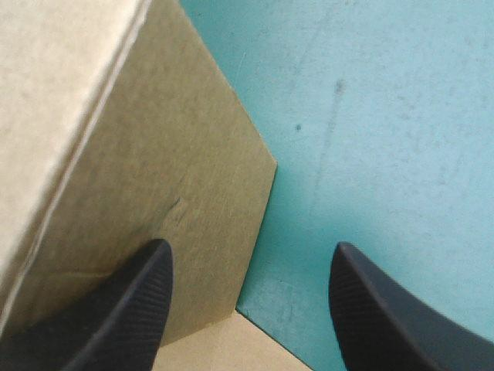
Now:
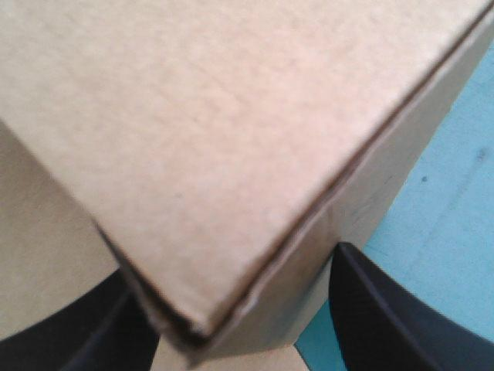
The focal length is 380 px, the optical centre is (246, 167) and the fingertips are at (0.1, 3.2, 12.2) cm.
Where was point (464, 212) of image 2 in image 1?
[339, 144]
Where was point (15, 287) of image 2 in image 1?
out of view
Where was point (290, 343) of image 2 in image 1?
[232, 311]
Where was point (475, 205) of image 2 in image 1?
[347, 134]
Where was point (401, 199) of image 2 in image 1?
[286, 152]
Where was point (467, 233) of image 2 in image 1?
[347, 161]
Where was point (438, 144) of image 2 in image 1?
[300, 92]
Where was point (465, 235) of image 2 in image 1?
[346, 163]
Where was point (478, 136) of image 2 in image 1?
[331, 71]
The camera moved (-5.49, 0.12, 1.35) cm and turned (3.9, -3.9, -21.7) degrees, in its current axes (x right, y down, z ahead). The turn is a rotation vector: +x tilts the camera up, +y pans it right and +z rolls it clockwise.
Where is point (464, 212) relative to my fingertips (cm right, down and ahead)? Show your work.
Match in image 1: (339, 144)
Lens distortion: small
With the camera's turn undone = (339, 144) rotated by (-3.9, 3.9, 21.7) degrees = (364, 211)
Shift in x = 364 - 464 = -100 px
Pixels from centre = 364 - 246 = 118 px
Depth = (focal length * move right - pixels from centre * move ahead) / shift = (380 * (-5.49) - 118 * 1.35) / (-100) = (-2086.2 - 159.3) / (-100) = -2245.5 / (-100) = 22.5 cm
Right of the camera ≈ 12.7 cm
Down from the camera ≈ 2.6 cm
From the fingertips = (right, down, depth) - fingertips = (12.7, 2.6, 22.5) - (0.1, 3.2, 12.2) = (12.6, -0.6, 10.3) cm
Would closing now pinch that exact spot? no
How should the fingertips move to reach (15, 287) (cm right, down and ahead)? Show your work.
Match in image 1: out of view, so can't triangulate
Depth ≈ 27.5 cm
Right of the camera ≈ -16.5 cm
Down from the camera ≈ 8.5 cm
From the fingertips = (right, down, depth) - fingertips = (-16.5, 8.5, 27.5) - (0.1, 3.2, 12.2) = (-16.6, 5.3, 15.3) cm
Would closing now pinch that exact spot? no
